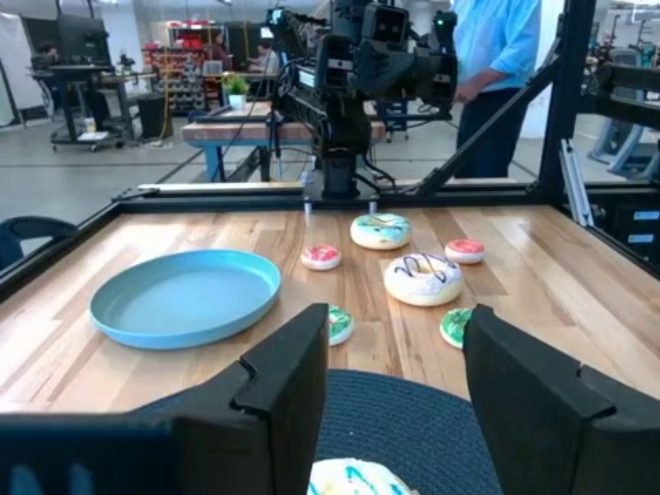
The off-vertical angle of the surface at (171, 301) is 89°.
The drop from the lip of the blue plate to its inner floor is 2.0 centimetres.
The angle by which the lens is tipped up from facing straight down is 66°.
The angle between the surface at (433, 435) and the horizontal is 2°.
